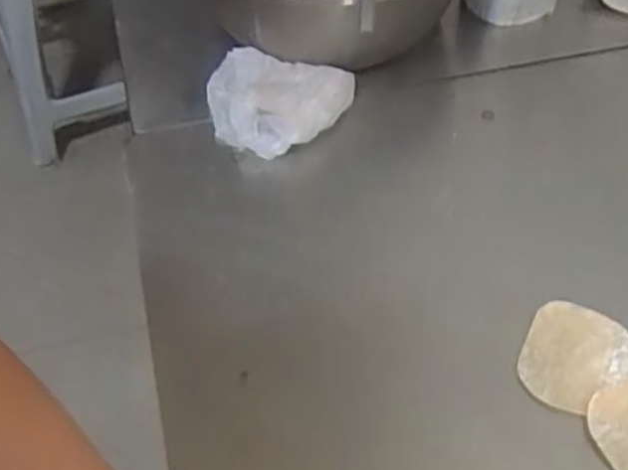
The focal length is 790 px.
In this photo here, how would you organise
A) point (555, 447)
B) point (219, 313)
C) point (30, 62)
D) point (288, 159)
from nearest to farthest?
1. point (555, 447)
2. point (219, 313)
3. point (288, 159)
4. point (30, 62)

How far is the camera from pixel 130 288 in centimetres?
159.2

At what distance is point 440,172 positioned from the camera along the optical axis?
2.138 feet

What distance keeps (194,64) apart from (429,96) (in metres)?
0.218

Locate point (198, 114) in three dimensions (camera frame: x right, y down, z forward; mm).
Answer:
(-104, -109, 710)

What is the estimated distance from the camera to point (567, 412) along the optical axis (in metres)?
0.533

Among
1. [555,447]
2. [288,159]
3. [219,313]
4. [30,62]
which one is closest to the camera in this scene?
[555,447]

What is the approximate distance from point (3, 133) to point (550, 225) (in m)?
1.467

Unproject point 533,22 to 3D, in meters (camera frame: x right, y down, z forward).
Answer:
(0.214, -0.207, 0.765)

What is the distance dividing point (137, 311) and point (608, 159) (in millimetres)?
1111

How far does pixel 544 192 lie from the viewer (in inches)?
25.61

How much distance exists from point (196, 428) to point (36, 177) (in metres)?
1.347

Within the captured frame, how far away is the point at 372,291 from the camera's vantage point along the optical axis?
590mm

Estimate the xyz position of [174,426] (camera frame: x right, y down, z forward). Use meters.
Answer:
(-0.093, 0.128, 0.523)

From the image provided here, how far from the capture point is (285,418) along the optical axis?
0.533 metres

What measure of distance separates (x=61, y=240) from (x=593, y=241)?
128.3 centimetres

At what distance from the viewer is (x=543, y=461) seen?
0.512 m

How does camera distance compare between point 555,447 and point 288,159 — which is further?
point 288,159

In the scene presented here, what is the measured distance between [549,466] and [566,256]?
17.2 cm

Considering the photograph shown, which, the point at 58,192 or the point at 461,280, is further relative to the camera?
the point at 58,192

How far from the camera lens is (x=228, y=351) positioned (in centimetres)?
55.9

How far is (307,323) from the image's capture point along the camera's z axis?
57.3 cm
